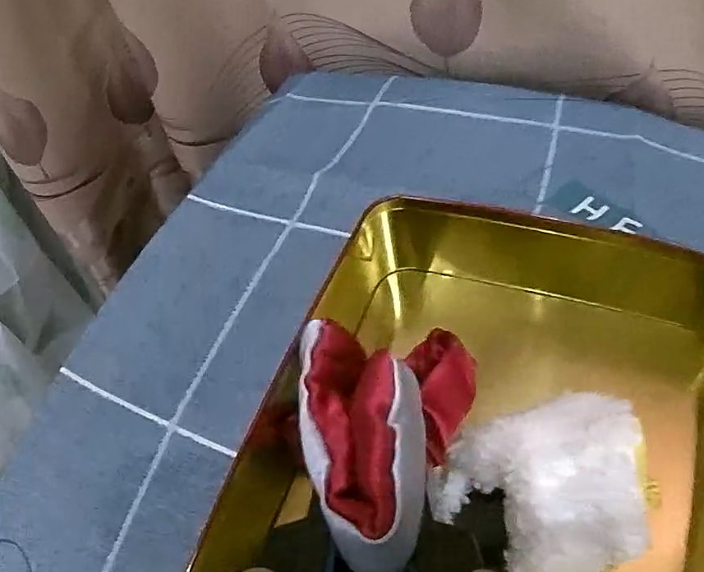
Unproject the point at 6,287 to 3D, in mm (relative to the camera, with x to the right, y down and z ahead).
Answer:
(-402, -11, 490)

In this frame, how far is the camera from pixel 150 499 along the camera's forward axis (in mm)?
187

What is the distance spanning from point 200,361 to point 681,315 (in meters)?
0.22

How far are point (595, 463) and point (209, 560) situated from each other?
0.11m

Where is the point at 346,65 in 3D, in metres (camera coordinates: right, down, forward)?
(-0.005, -0.174, 0.372)

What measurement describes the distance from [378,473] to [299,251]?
184 millimetres

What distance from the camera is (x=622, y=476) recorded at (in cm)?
11.6

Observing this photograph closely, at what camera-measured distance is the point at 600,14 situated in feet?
0.82

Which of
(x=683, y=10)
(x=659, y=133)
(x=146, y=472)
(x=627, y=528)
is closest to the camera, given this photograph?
(x=627, y=528)

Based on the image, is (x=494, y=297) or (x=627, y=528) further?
(x=494, y=297)

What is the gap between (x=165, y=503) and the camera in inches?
7.28

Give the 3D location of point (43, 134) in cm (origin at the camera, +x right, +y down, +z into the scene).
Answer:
(-28.3, -14.8, 39.1)

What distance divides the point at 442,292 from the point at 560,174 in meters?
0.11

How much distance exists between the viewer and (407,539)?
8.0 centimetres

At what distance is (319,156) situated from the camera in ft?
1.00

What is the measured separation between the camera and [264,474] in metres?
0.15

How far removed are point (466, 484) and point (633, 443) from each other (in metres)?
0.05

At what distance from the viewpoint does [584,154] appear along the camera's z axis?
27.3cm

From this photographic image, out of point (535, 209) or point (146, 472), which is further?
point (535, 209)

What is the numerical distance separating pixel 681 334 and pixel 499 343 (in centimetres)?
8.4

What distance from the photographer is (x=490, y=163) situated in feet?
0.92

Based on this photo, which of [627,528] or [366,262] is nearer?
[627,528]

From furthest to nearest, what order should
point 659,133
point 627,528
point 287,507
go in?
point 659,133
point 287,507
point 627,528
